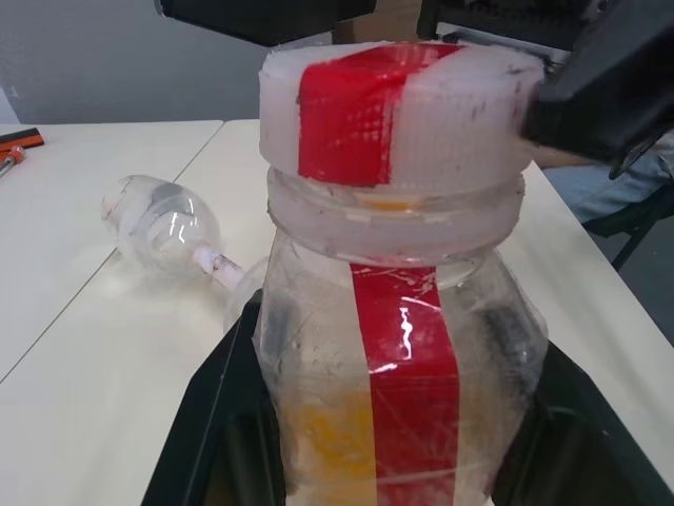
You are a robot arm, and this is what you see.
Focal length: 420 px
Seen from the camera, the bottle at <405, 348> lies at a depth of 56 millimetres.
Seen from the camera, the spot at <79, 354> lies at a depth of 258 millimetres.
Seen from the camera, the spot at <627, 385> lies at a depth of 224 millimetres.
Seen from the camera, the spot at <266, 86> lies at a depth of 61 millimetres.
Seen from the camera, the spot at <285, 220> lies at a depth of 62 millimetres.
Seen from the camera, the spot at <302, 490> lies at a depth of 66 millimetres.
